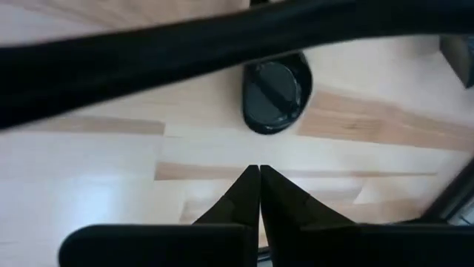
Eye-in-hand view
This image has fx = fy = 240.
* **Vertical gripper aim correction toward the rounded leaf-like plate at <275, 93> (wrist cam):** Up
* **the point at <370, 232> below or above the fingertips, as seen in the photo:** Below
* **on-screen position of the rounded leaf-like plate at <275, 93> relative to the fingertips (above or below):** Above
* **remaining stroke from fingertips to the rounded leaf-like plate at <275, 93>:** 5cm
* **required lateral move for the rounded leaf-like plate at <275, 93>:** Right
